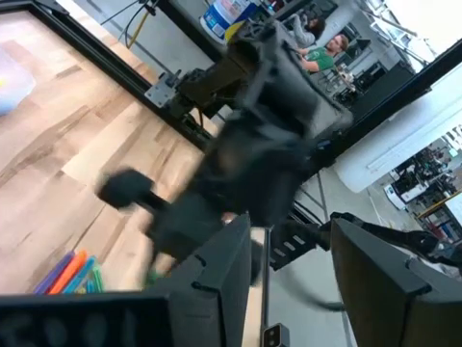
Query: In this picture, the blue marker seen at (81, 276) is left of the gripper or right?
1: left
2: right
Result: 1: left
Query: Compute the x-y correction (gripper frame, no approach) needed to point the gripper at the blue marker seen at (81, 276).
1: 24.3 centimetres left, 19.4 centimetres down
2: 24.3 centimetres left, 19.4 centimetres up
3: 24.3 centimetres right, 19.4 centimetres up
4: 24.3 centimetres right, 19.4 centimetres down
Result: 1: 24.3 centimetres left, 19.4 centimetres down
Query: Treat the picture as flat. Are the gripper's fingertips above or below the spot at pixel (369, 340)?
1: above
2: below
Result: 1: above
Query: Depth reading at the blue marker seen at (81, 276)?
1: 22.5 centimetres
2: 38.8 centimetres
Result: 2: 38.8 centimetres
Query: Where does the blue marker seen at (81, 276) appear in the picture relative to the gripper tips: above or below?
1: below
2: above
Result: 1: below
